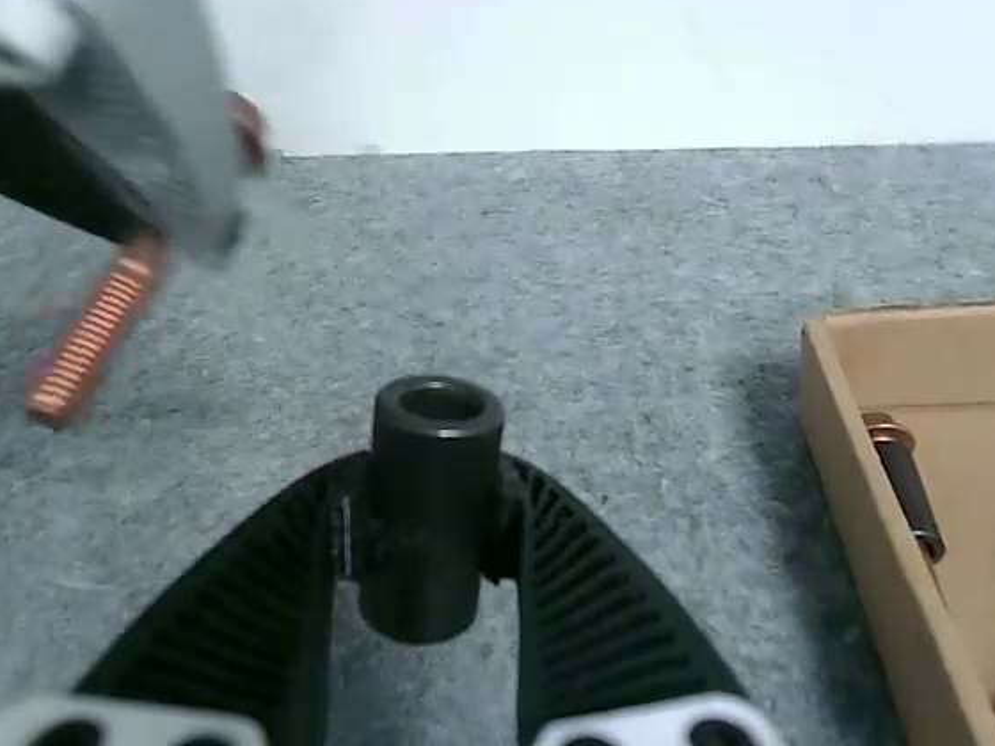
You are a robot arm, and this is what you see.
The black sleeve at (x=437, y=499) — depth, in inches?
It's roughly 4.4in from the lens.
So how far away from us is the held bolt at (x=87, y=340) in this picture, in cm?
About 12.9cm from the camera.
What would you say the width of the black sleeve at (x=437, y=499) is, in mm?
22mm or so.
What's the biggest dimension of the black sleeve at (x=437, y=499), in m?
0.040m.
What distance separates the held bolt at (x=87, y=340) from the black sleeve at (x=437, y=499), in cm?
It's about 6.3cm.
